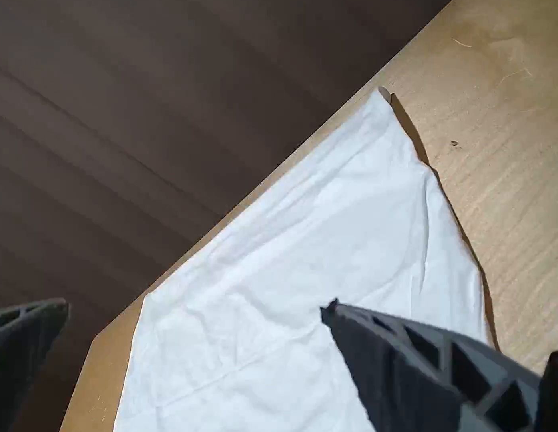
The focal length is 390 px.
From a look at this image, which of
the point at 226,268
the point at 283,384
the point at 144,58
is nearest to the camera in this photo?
the point at 283,384

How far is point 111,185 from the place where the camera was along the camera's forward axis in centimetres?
117.7

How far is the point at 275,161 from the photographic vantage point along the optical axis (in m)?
1.13

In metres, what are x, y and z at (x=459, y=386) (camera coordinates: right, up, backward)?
(0.037, -0.035, -0.082)

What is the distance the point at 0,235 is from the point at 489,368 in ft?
5.51

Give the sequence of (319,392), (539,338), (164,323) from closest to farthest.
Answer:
(539,338)
(319,392)
(164,323)

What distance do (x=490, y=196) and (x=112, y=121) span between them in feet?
3.33

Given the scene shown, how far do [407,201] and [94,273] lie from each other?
1.43 meters

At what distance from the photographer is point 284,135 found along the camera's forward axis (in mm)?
1078

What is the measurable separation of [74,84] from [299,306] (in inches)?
37.11

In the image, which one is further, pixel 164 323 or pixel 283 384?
pixel 164 323

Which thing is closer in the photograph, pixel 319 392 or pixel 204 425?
pixel 319 392

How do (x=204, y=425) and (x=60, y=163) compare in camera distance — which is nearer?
(x=204, y=425)

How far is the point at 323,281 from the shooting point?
33.7 centimetres

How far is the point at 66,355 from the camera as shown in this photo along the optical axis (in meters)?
1.86

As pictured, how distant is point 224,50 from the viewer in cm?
91.4

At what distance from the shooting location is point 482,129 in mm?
291

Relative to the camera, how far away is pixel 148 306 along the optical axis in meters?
0.62

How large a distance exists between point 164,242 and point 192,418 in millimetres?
1025

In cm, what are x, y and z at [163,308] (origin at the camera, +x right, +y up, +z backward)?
(-16.9, -14.2, -56.8)

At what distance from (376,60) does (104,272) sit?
120.4cm

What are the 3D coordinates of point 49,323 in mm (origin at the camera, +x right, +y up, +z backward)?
(-56, -28, -88)

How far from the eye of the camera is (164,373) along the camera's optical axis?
45.7 cm
